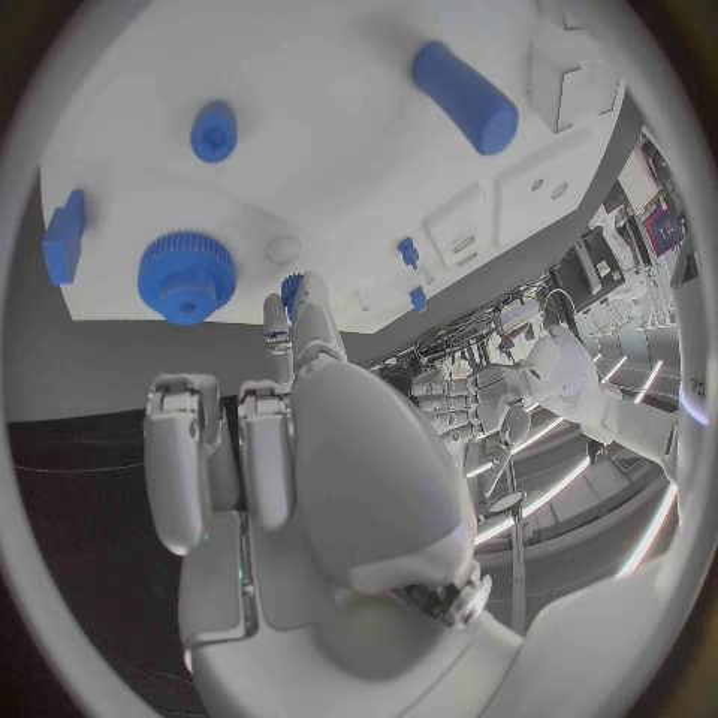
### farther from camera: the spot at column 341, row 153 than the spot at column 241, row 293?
Nope

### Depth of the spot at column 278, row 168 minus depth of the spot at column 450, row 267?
-136 millimeters, approximately.

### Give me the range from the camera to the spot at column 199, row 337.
Estimated at 162 millimeters.

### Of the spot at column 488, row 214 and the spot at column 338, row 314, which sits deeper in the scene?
The spot at column 338, row 314, I'd say.

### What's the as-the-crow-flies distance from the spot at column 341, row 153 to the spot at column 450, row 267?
I get 175 millimeters.

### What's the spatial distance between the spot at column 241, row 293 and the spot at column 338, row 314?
roughly 121 millimeters

